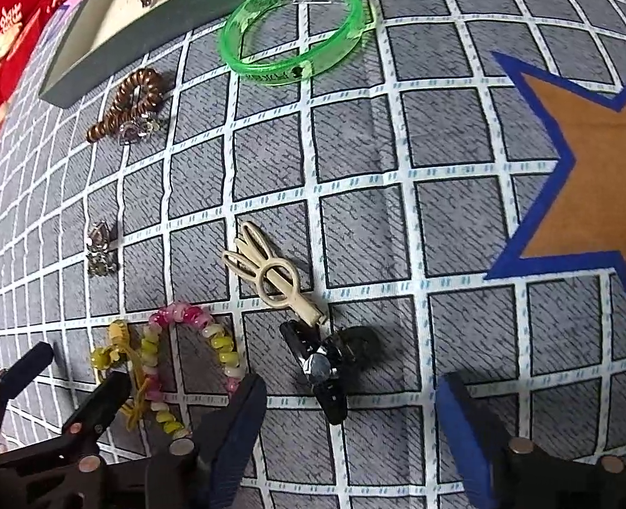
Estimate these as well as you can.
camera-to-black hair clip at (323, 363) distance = 11.4 centimeters.
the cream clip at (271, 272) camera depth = 13.7 centimeters.
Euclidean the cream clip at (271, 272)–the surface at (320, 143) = 5.8 centimeters.
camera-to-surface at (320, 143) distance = 14.0 centimeters.
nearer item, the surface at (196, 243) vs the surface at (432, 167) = The surface at (432, 167).
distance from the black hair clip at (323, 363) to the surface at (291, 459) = 5.6 centimeters.
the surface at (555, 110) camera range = 10.9 centimeters.
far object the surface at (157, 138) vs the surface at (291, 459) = The surface at (157, 138).
